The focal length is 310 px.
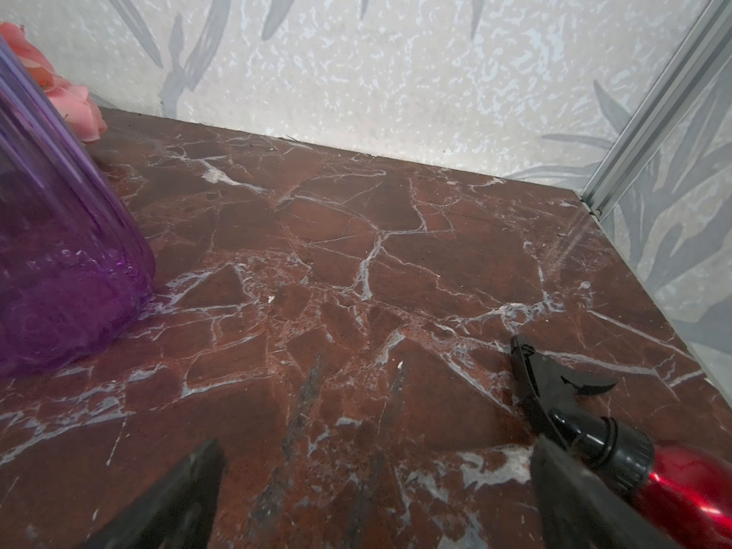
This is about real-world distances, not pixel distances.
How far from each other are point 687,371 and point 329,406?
0.916 feet

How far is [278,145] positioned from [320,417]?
0.31 meters

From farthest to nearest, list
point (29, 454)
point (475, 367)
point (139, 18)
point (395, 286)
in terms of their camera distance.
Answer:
point (139, 18), point (395, 286), point (475, 367), point (29, 454)

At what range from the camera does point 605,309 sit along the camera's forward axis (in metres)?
0.27

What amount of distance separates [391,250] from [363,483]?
0.572 feet

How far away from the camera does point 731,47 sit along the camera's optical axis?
31.0cm

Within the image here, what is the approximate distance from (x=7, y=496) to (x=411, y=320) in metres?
0.22

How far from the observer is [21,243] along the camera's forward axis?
0.437ft

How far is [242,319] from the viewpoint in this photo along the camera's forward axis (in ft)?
0.70

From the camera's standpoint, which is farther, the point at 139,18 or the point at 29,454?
the point at 139,18

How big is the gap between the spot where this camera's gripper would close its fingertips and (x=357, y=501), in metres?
0.08

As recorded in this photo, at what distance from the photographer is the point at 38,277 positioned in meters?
0.14

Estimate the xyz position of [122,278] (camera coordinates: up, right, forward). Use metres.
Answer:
(-0.002, -0.135, 0.174)

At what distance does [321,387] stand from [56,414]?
0.442ft

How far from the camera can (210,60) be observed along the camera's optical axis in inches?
14.96

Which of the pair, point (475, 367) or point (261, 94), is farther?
point (261, 94)

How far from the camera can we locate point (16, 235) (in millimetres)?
131

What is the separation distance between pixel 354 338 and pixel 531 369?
114 mm

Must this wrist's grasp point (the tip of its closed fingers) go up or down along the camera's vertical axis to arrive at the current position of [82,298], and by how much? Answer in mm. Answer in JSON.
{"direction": "up", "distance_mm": 40}

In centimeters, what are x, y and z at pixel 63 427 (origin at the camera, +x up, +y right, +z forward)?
(-7.2, -15.2, 15.7)

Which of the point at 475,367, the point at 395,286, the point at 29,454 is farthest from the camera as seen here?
the point at 395,286

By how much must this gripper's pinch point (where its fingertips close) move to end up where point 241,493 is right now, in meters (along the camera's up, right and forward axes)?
(-0.048, -0.060, 0.055)

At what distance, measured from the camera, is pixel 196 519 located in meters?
0.08

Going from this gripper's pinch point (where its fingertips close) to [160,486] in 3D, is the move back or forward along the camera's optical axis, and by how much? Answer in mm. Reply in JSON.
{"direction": "back", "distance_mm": 20}

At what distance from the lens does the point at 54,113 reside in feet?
0.47

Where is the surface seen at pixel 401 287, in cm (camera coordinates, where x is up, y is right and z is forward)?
(-1.0, 3.0, 25.3)

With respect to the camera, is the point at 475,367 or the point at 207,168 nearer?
the point at 475,367
